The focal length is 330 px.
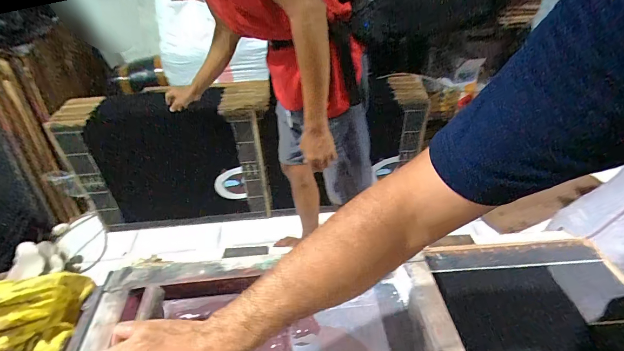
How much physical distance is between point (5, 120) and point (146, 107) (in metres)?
0.60

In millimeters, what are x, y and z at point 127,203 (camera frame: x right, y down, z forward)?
(-853, 129, 1510)

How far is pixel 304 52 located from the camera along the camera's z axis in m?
0.66

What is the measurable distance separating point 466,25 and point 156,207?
1753 millimetres

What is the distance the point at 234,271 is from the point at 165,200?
1.21 meters

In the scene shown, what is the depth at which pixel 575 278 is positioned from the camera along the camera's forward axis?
515 millimetres

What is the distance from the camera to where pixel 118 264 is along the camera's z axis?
155.8cm

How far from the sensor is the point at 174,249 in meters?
1.69

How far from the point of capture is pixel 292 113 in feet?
3.02

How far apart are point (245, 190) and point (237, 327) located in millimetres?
1202

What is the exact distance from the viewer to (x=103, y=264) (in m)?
1.52

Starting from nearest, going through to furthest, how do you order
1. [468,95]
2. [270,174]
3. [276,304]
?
[276,304] → [270,174] → [468,95]

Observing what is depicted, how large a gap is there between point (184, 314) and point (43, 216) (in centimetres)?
157.4

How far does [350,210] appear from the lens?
0.32m

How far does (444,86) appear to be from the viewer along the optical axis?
6.208ft

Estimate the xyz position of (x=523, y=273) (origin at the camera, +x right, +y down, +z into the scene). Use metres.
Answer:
(0.339, 0.158, 0.525)

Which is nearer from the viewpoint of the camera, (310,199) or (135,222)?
(310,199)

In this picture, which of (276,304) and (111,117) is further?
(111,117)

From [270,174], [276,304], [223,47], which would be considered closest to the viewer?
[276,304]

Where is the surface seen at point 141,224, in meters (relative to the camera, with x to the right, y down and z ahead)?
(-0.822, 0.237, 1.580)

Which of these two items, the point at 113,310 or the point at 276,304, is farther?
the point at 113,310

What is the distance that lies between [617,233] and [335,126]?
0.97 m

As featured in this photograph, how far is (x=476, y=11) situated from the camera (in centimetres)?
153.3
